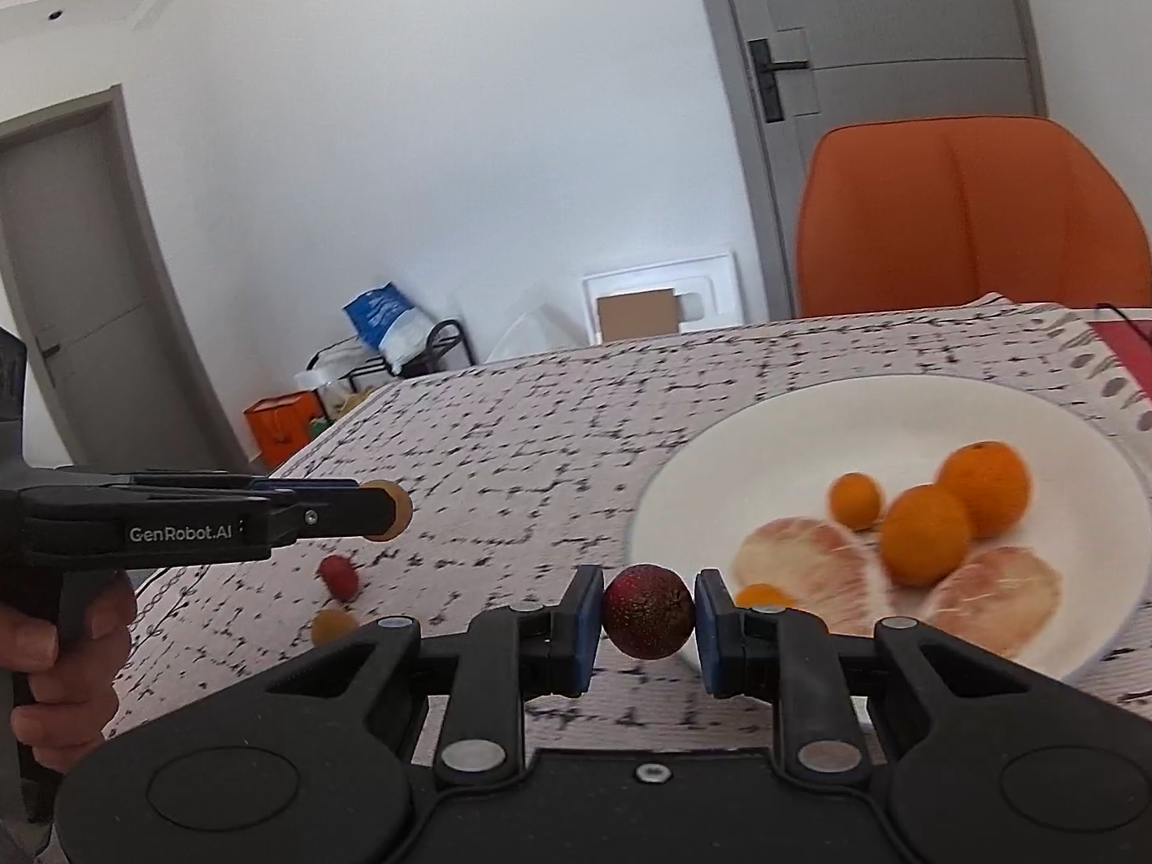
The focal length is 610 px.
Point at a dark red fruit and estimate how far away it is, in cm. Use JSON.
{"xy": [646, 608], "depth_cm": 12.1}
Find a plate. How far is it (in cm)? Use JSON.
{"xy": [1124, 485], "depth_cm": 17.9}
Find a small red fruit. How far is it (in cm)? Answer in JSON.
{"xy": [341, 575], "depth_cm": 29.0}
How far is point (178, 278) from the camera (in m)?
2.040
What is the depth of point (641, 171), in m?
1.605
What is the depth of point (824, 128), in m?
1.418
